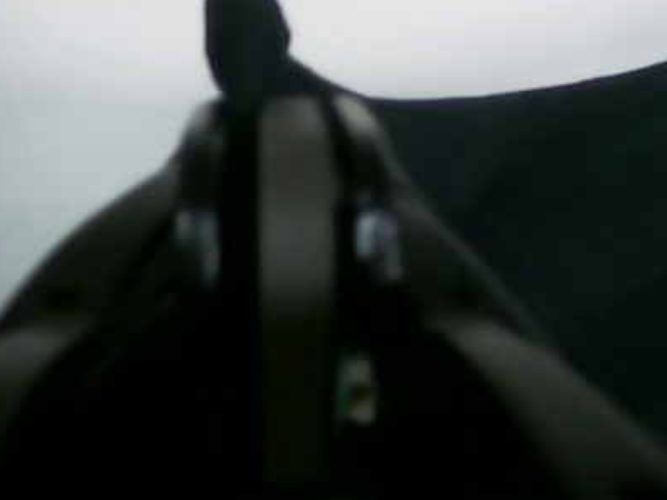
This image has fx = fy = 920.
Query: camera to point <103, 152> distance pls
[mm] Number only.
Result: 201
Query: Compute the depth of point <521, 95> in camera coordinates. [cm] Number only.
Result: 18.5
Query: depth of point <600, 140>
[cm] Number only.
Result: 17.7
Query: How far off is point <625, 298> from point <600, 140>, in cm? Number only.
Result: 3.0
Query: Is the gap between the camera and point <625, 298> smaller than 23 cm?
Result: Yes
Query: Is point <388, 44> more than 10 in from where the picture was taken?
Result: No
